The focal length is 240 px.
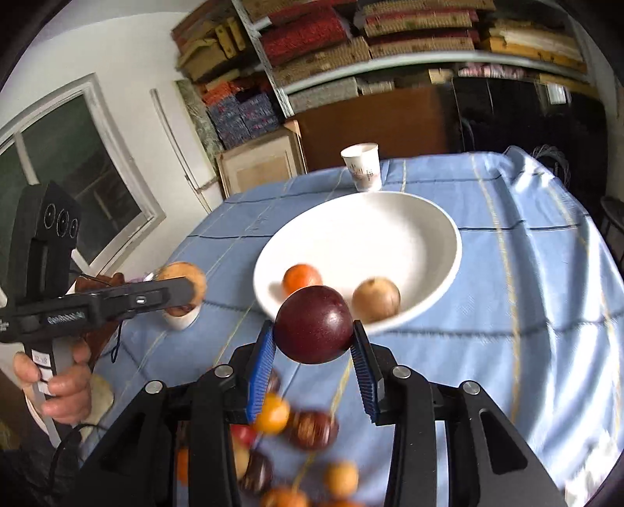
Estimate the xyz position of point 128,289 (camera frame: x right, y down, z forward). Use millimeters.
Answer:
(-111, 14, 112)

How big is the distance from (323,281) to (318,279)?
3.7 centimetres

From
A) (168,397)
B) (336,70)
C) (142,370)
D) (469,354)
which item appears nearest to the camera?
(168,397)

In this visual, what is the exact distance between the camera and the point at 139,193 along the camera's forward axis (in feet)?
3.750

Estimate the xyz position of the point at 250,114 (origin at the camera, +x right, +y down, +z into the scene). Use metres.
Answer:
(-0.410, -0.987, 1.309)

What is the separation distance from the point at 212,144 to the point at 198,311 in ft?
5.165

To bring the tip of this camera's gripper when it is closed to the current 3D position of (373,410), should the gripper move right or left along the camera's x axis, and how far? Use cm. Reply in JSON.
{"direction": "right", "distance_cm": 1.9}

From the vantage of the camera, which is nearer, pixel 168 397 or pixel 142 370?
pixel 168 397

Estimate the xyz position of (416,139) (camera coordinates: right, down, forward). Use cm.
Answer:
(51.6, -63.4, 100.5)

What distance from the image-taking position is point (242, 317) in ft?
0.996

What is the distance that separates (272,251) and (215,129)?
163.1cm

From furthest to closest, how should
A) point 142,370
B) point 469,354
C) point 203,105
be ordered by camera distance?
point 203,105, point 142,370, point 469,354

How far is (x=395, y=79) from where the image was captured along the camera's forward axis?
92.6cm

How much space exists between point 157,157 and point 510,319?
1.679 meters

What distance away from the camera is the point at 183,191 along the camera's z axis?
1355mm

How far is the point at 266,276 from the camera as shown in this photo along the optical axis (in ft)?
1.007

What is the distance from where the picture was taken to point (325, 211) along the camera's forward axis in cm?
37.9

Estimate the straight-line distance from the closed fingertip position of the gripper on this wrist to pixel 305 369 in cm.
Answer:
11.1

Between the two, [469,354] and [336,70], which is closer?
[469,354]

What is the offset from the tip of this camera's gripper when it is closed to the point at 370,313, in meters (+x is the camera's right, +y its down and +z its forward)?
(0.049, 0.005, 0.076)

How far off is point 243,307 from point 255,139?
1.358 meters

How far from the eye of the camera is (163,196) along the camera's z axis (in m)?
1.239

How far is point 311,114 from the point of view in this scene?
1.139 meters

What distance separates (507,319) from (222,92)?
5.999 feet

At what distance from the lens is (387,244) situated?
309 millimetres

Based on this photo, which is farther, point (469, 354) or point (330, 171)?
point (330, 171)

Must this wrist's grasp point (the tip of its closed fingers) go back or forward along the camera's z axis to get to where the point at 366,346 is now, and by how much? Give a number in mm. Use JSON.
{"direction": "back", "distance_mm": 33}
